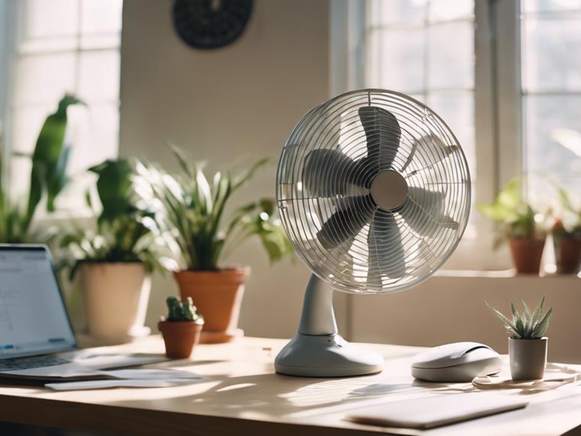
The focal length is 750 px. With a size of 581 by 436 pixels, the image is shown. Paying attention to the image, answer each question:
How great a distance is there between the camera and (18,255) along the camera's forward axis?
67.1 inches

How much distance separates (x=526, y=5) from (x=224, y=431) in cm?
208

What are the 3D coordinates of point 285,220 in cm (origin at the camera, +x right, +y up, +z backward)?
(-1, 0, -146)

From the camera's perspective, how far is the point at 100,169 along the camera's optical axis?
8.11ft

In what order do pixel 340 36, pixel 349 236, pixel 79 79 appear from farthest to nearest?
pixel 79 79 → pixel 340 36 → pixel 349 236

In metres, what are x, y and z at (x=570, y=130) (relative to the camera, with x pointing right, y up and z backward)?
(0.93, 0.29, -2.53)

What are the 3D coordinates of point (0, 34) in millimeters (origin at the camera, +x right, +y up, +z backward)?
(-1324, 837, -3395)

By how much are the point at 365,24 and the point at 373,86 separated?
0.79ft

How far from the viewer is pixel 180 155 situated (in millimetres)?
2271

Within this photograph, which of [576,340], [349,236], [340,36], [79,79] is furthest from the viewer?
[79,79]

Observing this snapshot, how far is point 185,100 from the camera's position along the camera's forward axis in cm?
283

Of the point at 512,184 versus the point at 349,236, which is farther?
the point at 512,184

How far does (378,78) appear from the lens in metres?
2.77

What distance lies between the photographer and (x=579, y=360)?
88.2 inches

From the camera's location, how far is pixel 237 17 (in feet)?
9.00

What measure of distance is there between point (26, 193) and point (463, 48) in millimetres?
1941

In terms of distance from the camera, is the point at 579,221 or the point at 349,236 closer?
the point at 349,236

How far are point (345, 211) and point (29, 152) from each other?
2.31 m

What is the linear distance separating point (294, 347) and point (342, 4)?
63.4 inches

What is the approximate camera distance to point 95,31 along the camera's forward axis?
128 inches

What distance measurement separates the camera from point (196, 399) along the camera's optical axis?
1.17m

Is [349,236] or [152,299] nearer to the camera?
[349,236]

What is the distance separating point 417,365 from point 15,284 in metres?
0.90
